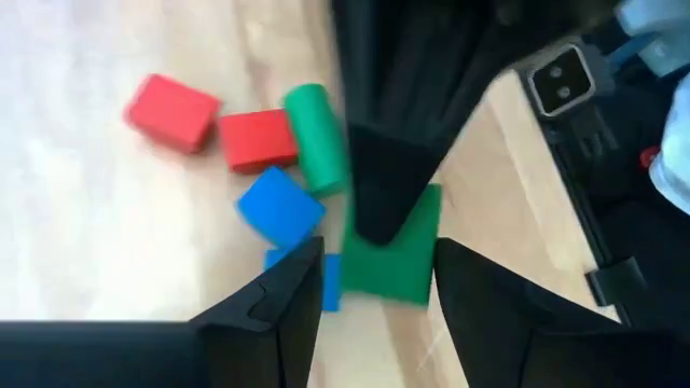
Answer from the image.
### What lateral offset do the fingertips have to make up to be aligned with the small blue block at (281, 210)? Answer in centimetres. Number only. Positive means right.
-4

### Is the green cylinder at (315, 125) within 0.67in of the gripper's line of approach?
No.

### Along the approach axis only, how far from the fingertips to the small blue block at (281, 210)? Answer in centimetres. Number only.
7

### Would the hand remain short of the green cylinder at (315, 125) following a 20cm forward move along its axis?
No.

